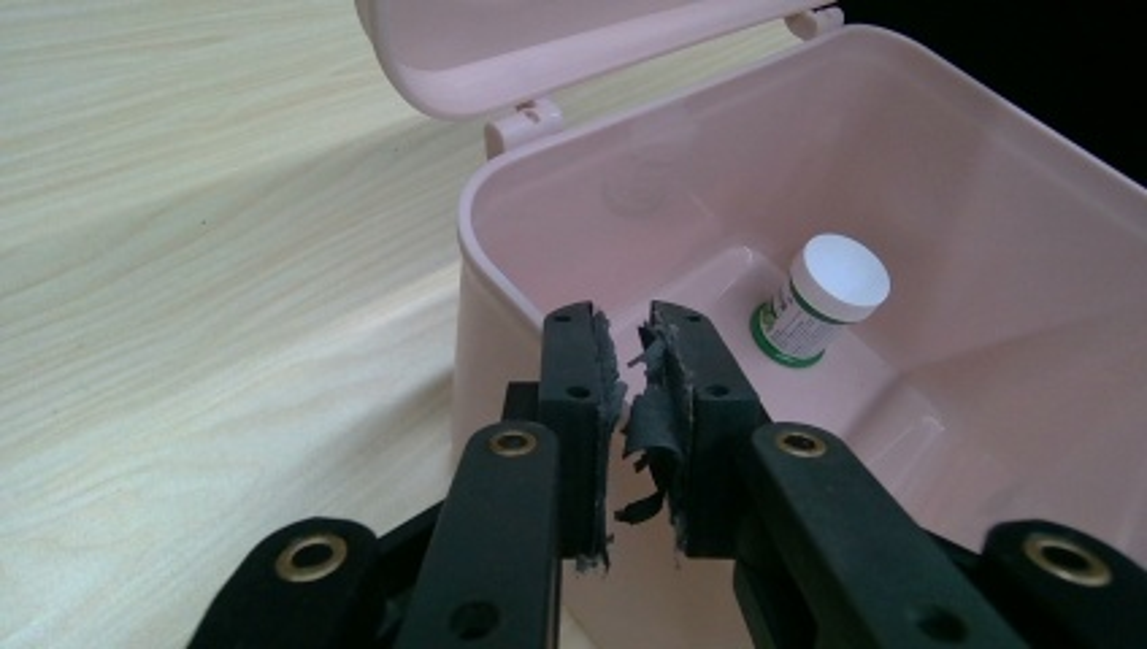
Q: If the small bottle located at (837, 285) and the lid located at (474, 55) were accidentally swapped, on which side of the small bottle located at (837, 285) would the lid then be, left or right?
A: right
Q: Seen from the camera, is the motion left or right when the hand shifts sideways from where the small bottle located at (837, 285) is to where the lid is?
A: left
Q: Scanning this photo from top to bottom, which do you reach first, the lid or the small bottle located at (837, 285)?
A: the lid
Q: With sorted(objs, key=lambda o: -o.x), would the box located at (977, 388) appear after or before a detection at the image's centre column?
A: before
